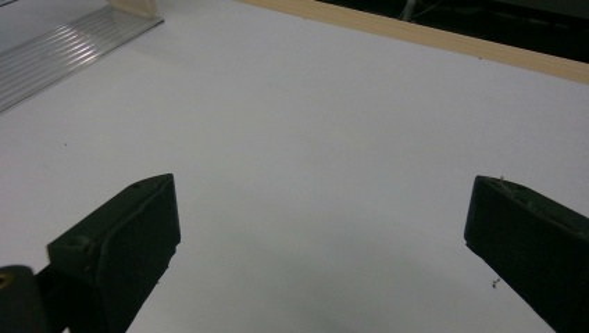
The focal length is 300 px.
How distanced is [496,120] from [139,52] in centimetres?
35.2

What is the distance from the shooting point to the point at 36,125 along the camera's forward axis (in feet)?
0.819

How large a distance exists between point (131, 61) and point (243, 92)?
0.431 feet

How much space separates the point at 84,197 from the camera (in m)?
0.206

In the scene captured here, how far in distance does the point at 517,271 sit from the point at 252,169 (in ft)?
0.566

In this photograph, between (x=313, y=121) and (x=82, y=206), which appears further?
(x=313, y=121)

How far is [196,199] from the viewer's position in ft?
0.675

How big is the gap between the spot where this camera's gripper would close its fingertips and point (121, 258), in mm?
68

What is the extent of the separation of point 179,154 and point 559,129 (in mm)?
307

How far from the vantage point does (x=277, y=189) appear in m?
0.211

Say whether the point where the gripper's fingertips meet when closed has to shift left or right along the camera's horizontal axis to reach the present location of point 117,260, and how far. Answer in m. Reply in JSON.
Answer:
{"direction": "left", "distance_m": 0.045}

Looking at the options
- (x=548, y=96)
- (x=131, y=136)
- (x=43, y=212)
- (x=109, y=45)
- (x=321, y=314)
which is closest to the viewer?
(x=321, y=314)

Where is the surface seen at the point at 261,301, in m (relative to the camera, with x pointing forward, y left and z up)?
(0.164, 0.018, -0.074)

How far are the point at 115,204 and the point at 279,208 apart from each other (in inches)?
5.33

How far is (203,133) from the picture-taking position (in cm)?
24.4

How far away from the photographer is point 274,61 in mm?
308

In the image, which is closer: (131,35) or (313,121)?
(313,121)

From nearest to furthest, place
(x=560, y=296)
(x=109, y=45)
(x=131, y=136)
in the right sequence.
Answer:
1. (x=560, y=296)
2. (x=131, y=136)
3. (x=109, y=45)

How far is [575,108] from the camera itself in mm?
262

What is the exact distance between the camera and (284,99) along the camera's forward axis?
0.892ft

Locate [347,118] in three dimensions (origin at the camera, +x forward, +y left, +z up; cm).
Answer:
(25.5, -4.6, 4.0)

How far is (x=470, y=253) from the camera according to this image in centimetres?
18.1

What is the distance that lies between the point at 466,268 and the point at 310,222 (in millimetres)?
95

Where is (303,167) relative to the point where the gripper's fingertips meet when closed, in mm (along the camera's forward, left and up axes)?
(111, 2, 6)

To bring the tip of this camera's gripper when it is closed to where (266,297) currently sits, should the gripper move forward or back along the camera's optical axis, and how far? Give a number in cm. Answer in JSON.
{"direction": "forward", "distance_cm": 5.3}

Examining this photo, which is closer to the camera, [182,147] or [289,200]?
[289,200]

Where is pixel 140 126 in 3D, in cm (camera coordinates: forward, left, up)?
(25.0, 12.7, 3.2)
